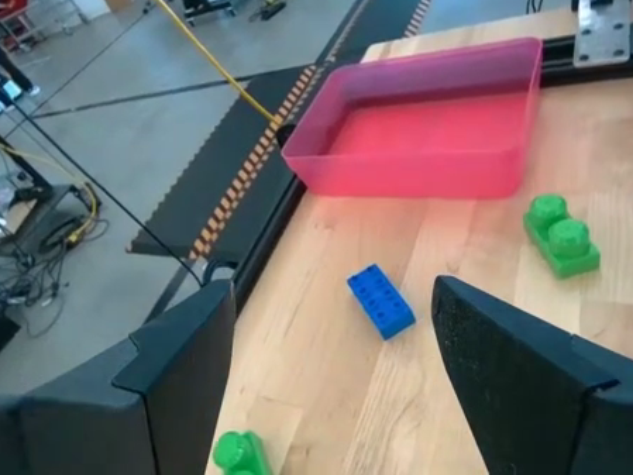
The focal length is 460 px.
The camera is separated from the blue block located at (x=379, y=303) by 15.3 in.
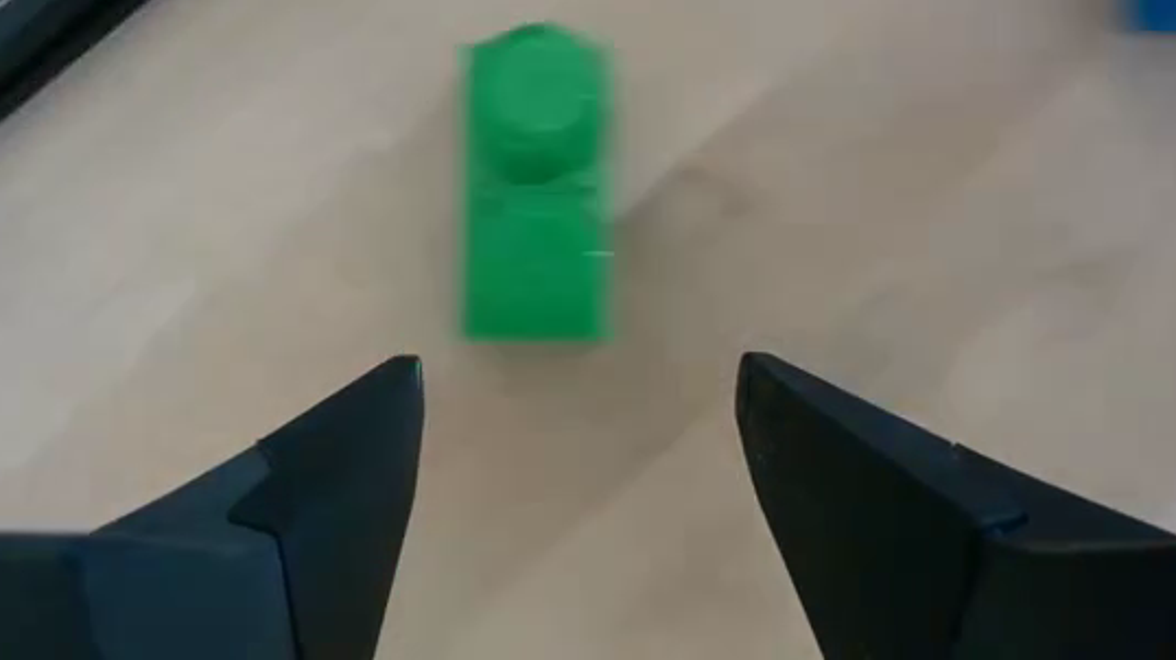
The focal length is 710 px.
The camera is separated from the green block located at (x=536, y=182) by 5.3 in.
